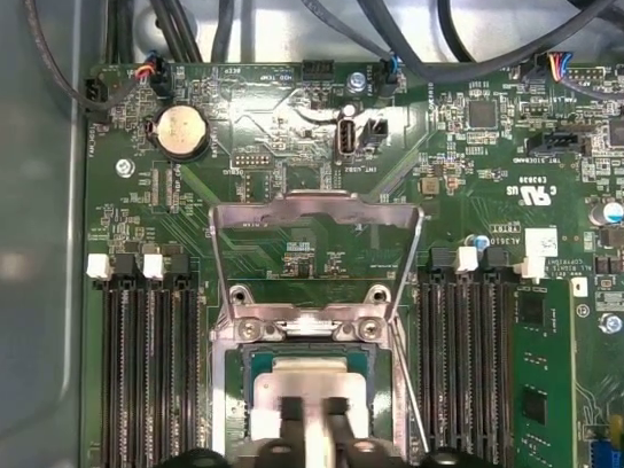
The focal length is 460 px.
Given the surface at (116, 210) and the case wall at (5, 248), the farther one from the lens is the surface at (116, 210).
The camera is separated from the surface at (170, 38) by 7.7 inches.
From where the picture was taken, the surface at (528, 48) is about 7.2 inches away.
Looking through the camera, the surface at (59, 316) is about 6.4 inches away.
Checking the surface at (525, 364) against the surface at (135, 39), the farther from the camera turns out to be the surface at (135, 39).
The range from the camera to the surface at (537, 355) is 6.4 inches.
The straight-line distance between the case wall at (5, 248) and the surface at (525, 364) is 7.1 inches.
